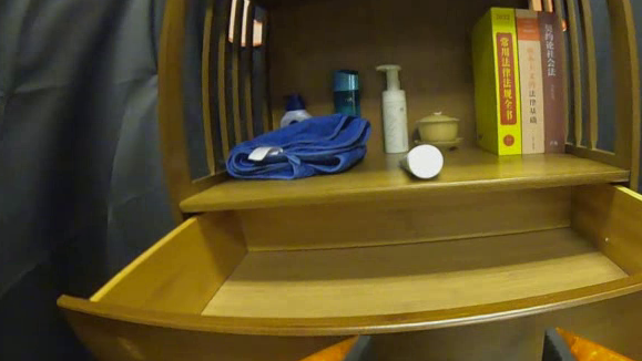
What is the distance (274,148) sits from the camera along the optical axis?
517 mm

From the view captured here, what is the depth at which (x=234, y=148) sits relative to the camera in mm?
552

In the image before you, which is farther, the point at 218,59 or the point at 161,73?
the point at 218,59

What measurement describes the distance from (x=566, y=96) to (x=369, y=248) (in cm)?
42.8

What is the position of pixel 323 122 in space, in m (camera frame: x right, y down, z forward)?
(0.000, -0.101, 0.555)

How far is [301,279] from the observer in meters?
0.45

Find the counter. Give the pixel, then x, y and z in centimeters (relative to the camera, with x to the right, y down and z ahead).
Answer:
(512, 172), at (22.7, -1.3, 39.1)

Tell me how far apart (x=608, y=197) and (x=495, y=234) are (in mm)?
183

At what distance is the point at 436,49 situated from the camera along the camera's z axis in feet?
2.21

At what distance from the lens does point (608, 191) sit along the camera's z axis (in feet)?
1.11

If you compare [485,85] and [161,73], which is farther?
[485,85]

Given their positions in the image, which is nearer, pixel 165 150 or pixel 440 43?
pixel 165 150

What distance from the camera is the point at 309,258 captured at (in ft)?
1.66

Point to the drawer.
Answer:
(425,308)

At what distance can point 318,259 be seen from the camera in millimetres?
500

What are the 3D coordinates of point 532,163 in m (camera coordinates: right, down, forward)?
(0.285, -0.030, 0.435)

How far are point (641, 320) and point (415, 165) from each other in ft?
0.96

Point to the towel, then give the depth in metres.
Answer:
(299, 147), 0.504 metres

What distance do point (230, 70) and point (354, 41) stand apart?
0.900 ft

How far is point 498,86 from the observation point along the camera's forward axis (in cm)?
50.6
